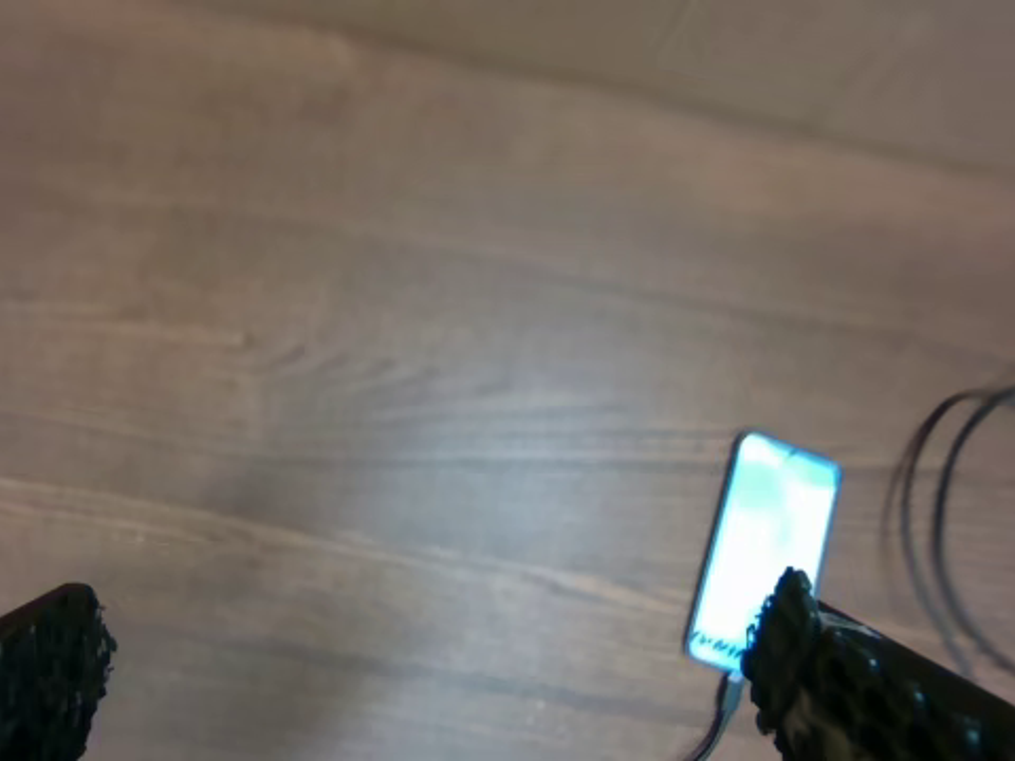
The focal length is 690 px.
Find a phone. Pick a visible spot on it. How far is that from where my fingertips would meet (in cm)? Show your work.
Where the fingertips would meet: at (434, 624), depth ≈ 9.5 cm
Phone: at (781, 489), depth ≈ 47.3 cm
Forward = object depth − fingertip depth = 47.3 − 9.5 = 37.8 cm
Right of the fingertips ≈ 23.6 cm
Down from the fingertips ≈ 4.1 cm
Distance = √(forward² + right² + down²) = √(37.8² + 23.6² + 4.1²) = 44.8 cm
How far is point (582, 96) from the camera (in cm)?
54.3
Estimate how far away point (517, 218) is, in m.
0.512
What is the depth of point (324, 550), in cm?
44.1
